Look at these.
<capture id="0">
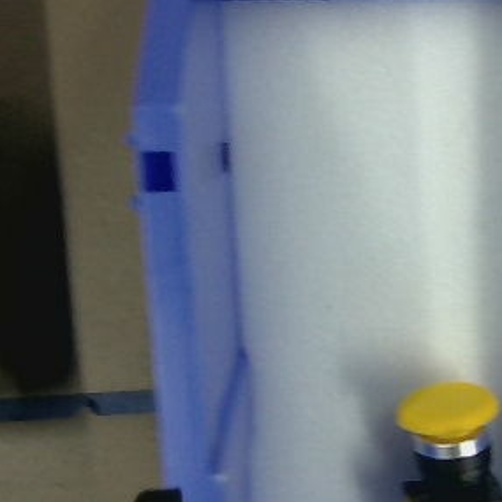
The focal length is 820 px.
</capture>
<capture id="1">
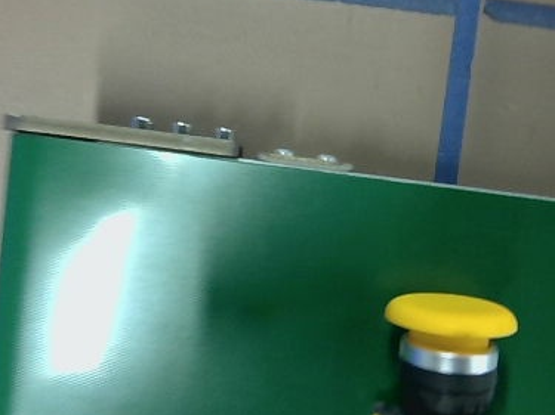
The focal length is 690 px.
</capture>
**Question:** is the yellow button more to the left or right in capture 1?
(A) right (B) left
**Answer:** (A)

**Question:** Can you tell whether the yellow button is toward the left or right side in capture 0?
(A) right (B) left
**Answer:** (A)

